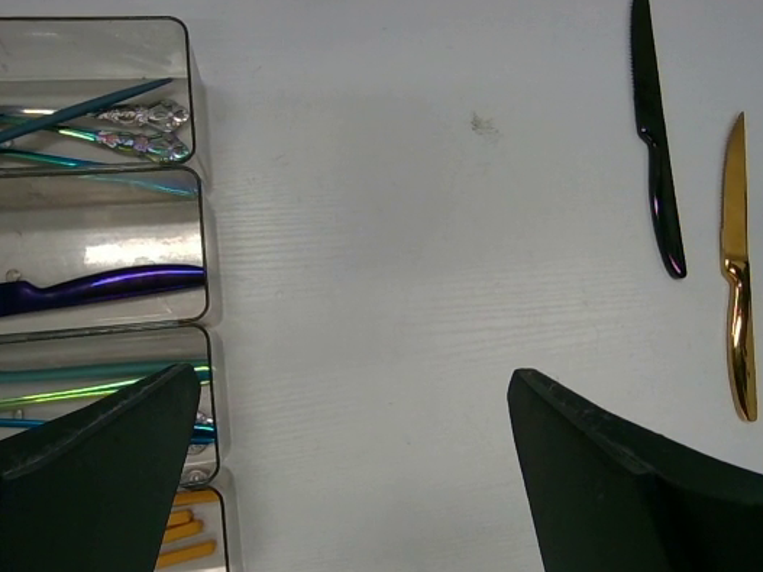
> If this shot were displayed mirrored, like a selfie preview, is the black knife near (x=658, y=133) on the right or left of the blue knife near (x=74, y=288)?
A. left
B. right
A
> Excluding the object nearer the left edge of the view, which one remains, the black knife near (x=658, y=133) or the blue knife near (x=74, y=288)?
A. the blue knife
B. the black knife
B
